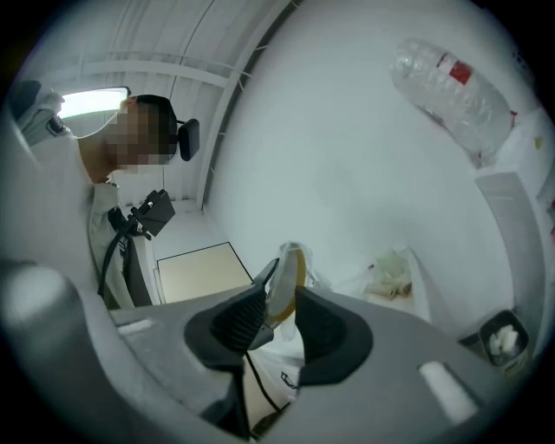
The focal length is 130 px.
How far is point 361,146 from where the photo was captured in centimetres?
50.0

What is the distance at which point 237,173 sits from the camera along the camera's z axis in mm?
1281

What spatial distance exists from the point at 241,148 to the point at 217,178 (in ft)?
2.36

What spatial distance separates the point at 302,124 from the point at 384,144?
0.48 metres

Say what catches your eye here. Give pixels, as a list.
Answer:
- plastic bottle (450, 91)
- slipper (289, 270)

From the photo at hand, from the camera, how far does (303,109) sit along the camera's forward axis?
2.158ft

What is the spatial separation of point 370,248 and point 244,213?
1091 mm

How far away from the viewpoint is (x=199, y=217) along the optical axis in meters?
2.07

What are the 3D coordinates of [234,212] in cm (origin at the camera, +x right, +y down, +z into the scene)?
(-50.9, -9.1, 143.5)

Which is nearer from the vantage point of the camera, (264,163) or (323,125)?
(323,125)

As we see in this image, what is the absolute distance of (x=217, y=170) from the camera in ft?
5.41

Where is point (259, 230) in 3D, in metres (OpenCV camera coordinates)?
(-0.174, 0.091, 1.143)

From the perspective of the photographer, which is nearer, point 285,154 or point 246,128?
point 285,154

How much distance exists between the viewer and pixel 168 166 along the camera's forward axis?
1.40m

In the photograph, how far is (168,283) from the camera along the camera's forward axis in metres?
1.03

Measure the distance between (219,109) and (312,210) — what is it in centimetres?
147.9

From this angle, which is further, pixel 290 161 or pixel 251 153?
pixel 251 153

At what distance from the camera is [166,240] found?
1530 mm
